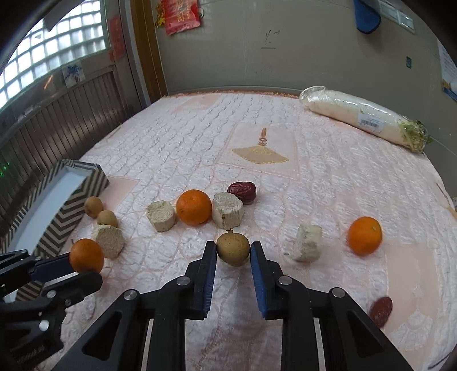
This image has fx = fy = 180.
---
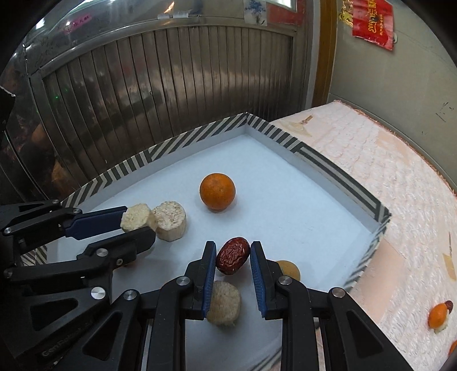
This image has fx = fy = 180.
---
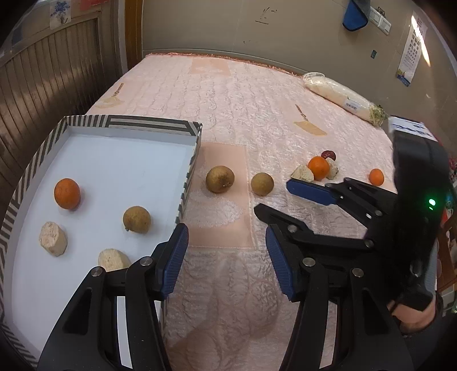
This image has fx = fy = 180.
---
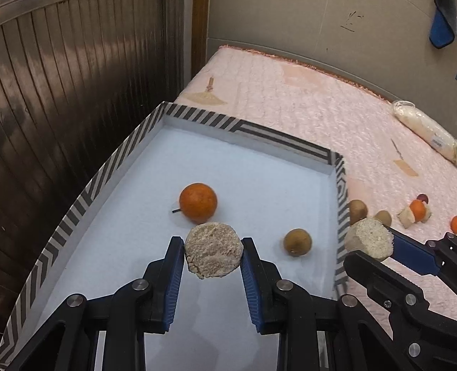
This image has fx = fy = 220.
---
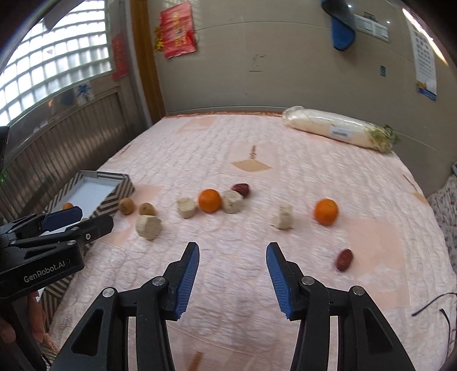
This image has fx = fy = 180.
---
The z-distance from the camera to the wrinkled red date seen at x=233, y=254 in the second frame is 4.5 inches.
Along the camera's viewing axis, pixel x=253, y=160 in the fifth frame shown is 13.2 inches out.
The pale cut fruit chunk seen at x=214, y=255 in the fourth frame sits 4.0 inches from the camera.
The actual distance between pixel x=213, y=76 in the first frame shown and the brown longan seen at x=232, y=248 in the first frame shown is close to 28.1 inches.
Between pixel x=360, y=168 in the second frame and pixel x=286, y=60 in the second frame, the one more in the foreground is pixel x=360, y=168 in the second frame.
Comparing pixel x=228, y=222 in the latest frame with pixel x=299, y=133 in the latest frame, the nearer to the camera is pixel x=228, y=222 in the latest frame.
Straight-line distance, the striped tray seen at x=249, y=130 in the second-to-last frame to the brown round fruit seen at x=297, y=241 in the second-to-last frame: 5.3 inches.
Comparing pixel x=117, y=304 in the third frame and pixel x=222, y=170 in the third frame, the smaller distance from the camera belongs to pixel x=117, y=304 in the third frame.
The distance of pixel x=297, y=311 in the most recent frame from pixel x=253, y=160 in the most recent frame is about 12.0 inches.
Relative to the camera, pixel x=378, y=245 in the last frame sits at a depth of 6.6 inches.
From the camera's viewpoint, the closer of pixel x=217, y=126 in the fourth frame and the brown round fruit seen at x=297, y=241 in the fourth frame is the brown round fruit seen at x=297, y=241 in the fourth frame.
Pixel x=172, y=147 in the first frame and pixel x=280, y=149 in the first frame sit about 6.6 inches from each other.
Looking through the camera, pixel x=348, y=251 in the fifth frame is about 6.4 inches away.
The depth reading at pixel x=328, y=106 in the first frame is 11.1 inches.
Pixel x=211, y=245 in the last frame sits 8.1 inches from the camera.
